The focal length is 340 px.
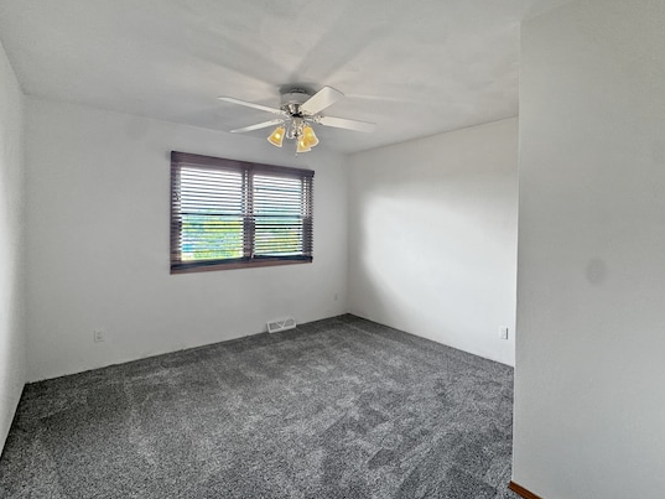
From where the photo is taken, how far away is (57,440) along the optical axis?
234 cm

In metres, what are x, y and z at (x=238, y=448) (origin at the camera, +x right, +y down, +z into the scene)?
(-0.58, 1.24, 2.24)

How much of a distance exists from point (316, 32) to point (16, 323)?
3.01 m

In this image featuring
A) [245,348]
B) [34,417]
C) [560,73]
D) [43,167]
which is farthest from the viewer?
[245,348]

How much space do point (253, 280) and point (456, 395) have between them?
2.64 m

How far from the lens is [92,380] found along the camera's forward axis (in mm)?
3163

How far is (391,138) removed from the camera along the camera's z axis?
418 centimetres

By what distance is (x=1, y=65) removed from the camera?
2116 mm

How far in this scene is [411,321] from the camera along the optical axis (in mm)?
4471

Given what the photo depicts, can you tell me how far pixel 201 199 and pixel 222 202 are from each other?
0.78ft

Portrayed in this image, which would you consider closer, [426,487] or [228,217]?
[426,487]

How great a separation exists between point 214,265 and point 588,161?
12.0 ft

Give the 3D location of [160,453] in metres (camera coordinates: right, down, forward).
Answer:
(-1.04, 1.24, 2.20)

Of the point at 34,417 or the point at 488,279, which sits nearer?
the point at 34,417

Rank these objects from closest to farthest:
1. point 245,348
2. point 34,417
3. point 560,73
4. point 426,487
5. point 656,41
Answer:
1. point 656,41
2. point 560,73
3. point 426,487
4. point 34,417
5. point 245,348

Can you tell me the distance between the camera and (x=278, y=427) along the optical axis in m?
2.47

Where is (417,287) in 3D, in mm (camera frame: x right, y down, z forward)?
(1103, 481, 4370)

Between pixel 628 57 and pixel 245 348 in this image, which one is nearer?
pixel 628 57

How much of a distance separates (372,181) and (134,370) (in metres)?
3.57

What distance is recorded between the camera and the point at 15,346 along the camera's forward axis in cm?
267

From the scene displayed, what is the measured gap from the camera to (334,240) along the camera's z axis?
17.0 ft

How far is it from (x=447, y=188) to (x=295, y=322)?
2642mm

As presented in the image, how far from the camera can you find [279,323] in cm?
457
